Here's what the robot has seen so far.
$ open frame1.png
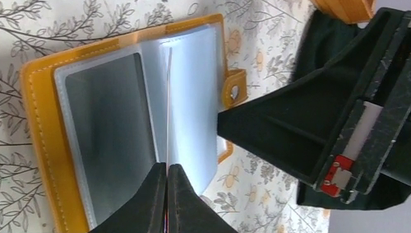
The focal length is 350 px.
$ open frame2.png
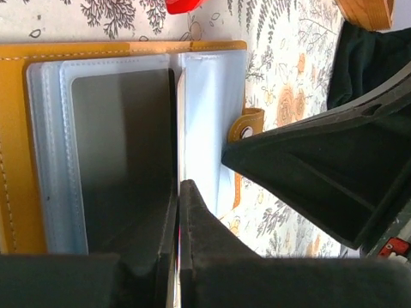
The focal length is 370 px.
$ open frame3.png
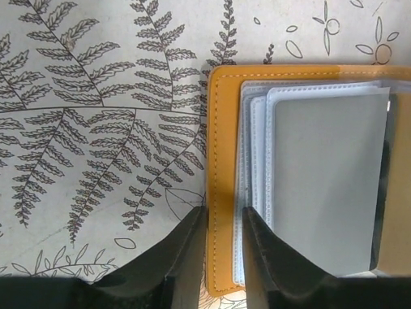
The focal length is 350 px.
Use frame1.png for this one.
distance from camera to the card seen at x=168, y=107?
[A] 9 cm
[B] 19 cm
[B] 19 cm
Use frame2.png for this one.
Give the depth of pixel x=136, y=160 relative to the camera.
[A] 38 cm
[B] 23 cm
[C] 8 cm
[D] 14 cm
[D] 14 cm
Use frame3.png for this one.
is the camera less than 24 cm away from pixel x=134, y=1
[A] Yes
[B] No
[A] Yes
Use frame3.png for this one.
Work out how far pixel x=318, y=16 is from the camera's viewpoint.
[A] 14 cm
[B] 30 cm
[A] 14 cm
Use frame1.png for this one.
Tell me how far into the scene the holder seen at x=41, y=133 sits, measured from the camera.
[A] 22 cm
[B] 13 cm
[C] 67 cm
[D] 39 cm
[B] 13 cm
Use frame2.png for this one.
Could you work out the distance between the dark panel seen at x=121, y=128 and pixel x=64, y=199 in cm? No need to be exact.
3 cm.
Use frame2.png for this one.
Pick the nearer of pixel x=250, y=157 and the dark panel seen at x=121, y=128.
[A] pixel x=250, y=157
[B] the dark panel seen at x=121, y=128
[B] the dark panel seen at x=121, y=128
